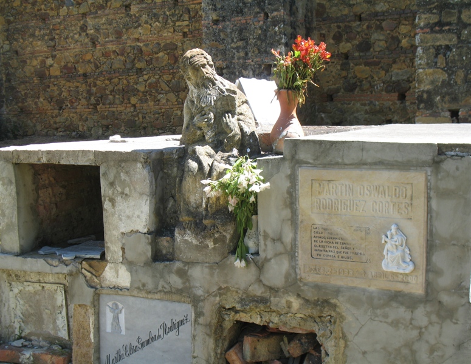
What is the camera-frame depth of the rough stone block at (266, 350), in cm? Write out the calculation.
Edges: (242, 351), (283, 351)
True size across the line of sight ≈ 31.8 cm
Apparent size = 283 − 242 = 41 px
Focal length ≈ 550 px
Depth = focal length × true size ÷ apparent size = 550 × 31.8 ÷ 41 = 426.6 cm
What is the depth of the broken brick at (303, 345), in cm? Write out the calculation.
Edges: (288, 349), (316, 337)
True size across the line of sight ≈ 23.9 cm
Apparent size = √((316 − 288)² + (349 − 337)²) = 30 px
Depth = focal length × true size ÷ apparent size = 550 × 23.9 ÷ 30 = 438.2 cm
